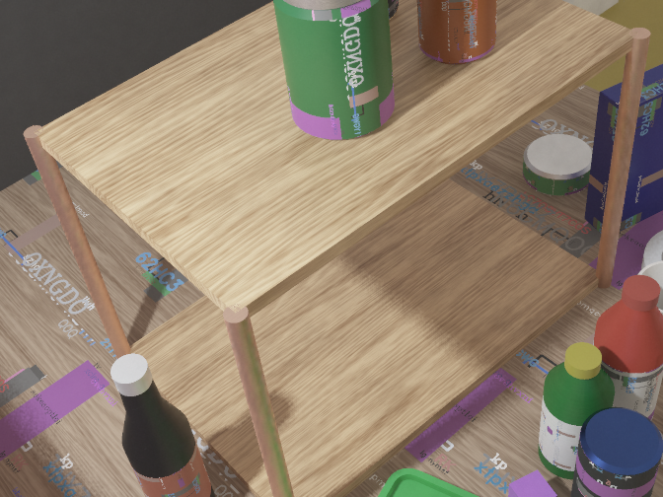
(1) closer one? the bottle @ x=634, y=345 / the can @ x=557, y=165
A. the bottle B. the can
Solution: A.
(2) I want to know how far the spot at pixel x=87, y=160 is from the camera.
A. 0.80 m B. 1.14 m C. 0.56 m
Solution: A.
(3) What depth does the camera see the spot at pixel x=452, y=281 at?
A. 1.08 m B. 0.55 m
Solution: A.
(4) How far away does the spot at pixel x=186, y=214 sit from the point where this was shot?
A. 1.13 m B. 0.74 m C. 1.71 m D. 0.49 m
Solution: B.
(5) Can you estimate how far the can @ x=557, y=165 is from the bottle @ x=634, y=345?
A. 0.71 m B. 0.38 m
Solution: B.
